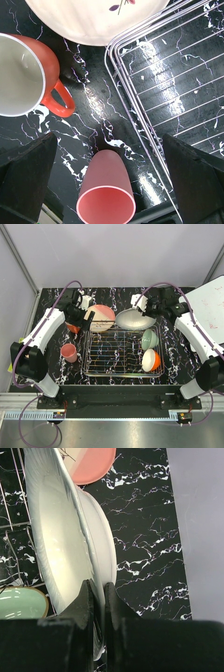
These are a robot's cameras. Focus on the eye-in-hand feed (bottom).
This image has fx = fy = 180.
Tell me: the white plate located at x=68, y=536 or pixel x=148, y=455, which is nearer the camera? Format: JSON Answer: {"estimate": "white plate located at x=68, y=536"}
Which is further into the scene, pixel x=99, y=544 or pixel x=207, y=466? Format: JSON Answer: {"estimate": "pixel x=207, y=466"}
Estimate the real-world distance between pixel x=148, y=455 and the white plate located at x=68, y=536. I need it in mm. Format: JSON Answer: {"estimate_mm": 381}
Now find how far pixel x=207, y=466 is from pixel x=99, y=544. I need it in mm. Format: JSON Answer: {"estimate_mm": 434}
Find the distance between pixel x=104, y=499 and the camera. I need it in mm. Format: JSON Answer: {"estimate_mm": 407}
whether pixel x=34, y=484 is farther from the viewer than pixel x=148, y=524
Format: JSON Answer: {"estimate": false}
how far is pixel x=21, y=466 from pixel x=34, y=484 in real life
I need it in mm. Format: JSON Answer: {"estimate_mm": 168}
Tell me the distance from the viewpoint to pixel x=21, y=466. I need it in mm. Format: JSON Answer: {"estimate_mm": 314}
